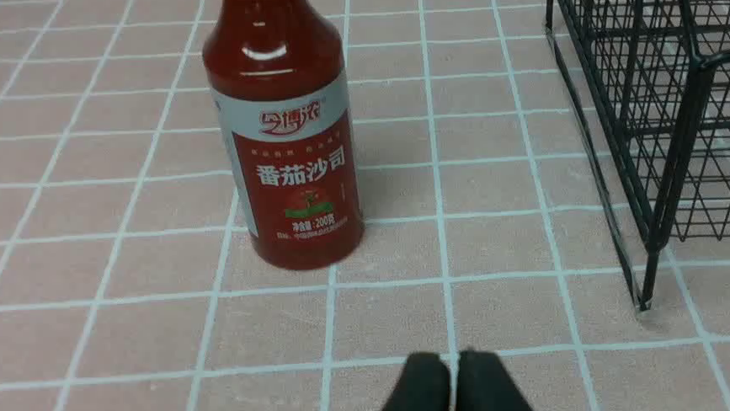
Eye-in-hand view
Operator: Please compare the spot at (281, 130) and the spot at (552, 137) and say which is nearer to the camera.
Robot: The spot at (281, 130).
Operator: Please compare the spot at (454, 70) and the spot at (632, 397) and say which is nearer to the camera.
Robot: The spot at (632, 397).
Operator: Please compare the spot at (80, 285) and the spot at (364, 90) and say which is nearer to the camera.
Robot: The spot at (80, 285).
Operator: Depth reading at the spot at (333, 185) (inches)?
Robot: 12.0 inches.
